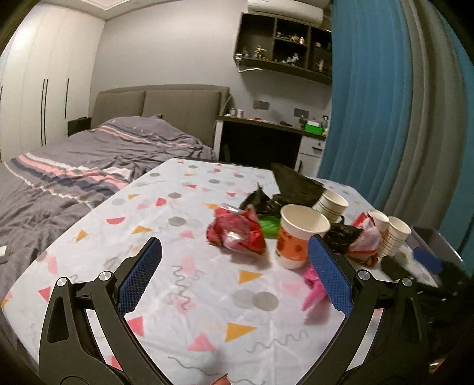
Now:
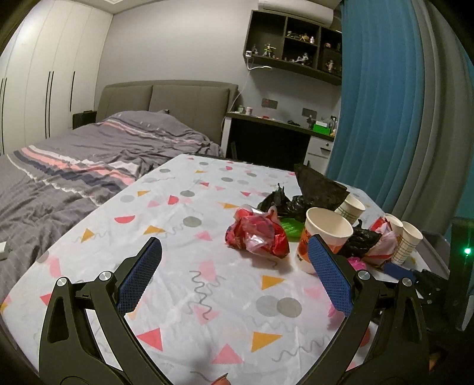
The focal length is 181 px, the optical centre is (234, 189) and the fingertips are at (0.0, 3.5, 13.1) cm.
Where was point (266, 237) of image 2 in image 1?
[243, 234]
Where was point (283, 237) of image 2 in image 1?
[258, 233]
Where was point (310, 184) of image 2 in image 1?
[286, 182]
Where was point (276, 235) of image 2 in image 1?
[251, 231]
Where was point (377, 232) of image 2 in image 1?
[358, 227]
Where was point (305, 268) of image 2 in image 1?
[283, 264]
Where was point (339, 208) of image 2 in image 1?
[320, 205]
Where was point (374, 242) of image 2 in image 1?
[355, 238]
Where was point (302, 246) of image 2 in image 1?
[280, 243]
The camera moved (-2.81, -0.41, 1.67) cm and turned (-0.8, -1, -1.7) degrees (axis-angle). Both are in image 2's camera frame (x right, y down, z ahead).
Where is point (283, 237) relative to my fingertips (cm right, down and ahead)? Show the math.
Same point in image 1: (258, 233)
Lens distortion: too large to triangulate
Depth by eye ≈ 22.1 cm
Right of the camera ≈ 6.3 cm
Down from the camera ≈ 6.2 cm
From the fingertips = (right, down, depth) − fingertips = (6.3, 6.2, 22.1) − (0.0, 3.5, 13.1) = (6.3, 2.7, 9.0) cm
Between the fingers? no
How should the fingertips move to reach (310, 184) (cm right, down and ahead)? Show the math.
Same point in image 1: (286, 182)
Lens distortion: too large to triangulate
Depth by eye ≈ 25.9 cm
Right of the camera ≈ 11.5 cm
Down from the camera ≈ -0.7 cm
From the fingertips = (right, down, depth) − fingertips = (11.5, -0.7, 25.9) − (0.0, 3.5, 13.1) = (11.5, -4.2, 12.8) cm
Between the fingers? no
